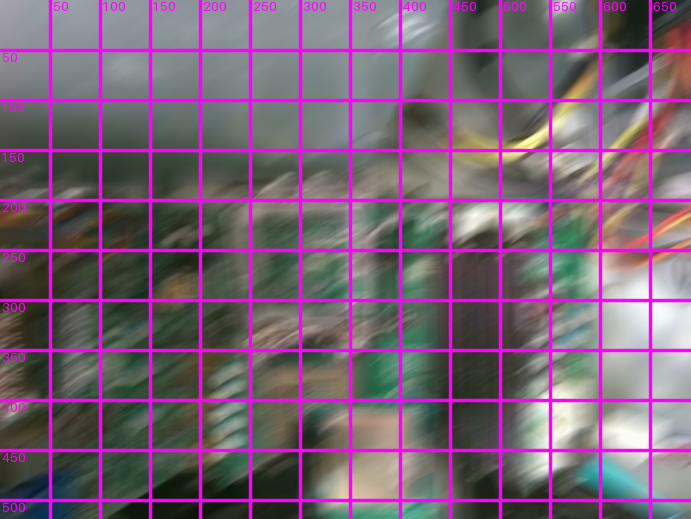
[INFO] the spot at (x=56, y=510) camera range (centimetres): 18
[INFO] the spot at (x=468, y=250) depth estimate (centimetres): 18
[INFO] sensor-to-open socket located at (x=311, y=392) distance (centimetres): 18
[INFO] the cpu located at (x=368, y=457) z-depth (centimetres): 15
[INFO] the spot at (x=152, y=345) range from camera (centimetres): 18
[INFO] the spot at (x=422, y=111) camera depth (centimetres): 17
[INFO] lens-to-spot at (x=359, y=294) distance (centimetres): 18
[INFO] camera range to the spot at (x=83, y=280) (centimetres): 18
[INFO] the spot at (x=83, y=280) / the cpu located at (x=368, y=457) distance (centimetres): 13
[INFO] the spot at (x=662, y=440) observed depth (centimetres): 19
